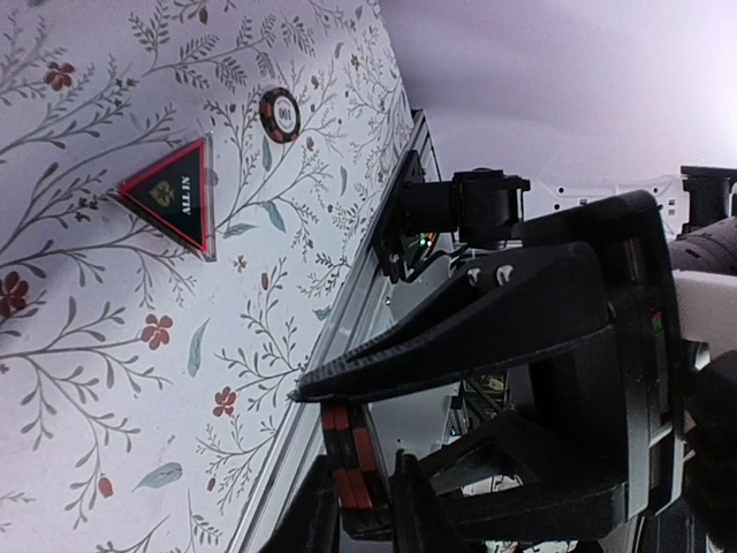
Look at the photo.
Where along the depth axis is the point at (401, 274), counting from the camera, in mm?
Roughly 430 millimeters
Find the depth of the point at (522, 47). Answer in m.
Roughly 0.470 meters
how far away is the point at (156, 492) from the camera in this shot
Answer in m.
Roughly 0.153 meters
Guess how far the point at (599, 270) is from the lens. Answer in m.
Roughly 0.080 meters
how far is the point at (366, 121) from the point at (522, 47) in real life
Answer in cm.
Roughly 28.7 centimeters
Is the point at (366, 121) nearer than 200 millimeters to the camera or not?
No
